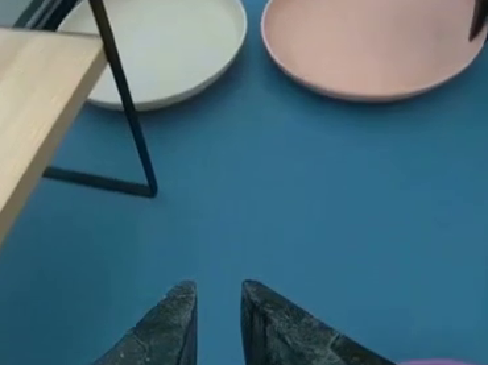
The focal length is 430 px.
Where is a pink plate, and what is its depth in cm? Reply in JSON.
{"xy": [372, 44], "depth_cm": 40.5}
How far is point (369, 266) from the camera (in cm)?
30.0
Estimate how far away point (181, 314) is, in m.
0.08
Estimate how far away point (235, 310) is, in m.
0.30
